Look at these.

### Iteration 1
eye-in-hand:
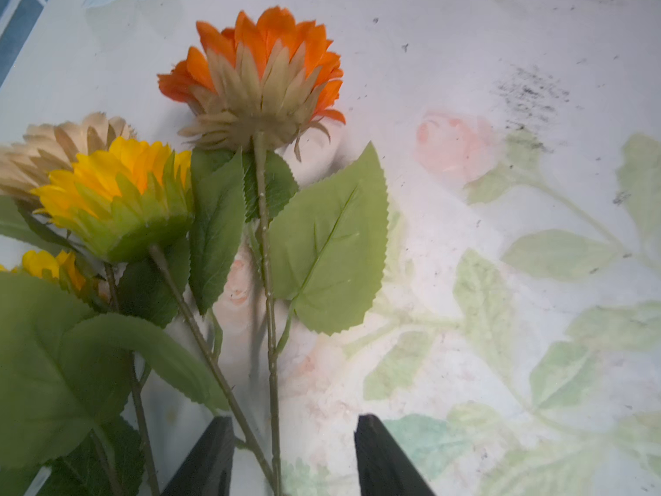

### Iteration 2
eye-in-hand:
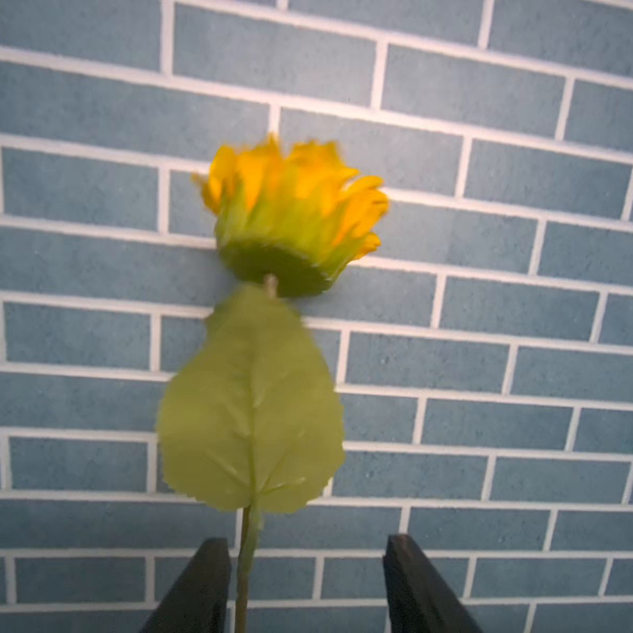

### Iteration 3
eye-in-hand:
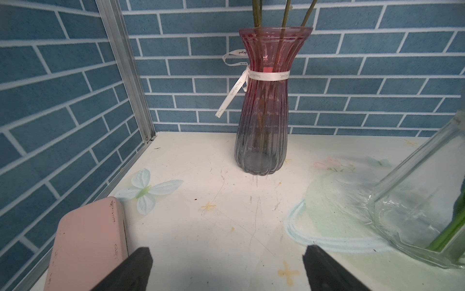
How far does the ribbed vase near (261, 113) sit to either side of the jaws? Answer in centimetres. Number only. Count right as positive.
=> 5.6
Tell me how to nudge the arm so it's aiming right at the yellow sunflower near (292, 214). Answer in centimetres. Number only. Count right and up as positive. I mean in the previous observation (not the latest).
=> [-0.6, 6.4]
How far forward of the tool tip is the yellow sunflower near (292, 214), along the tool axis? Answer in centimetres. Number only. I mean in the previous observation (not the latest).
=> 9.2
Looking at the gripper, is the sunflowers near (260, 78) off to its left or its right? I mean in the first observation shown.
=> left
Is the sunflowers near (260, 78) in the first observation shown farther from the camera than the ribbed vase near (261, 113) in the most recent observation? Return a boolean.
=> False
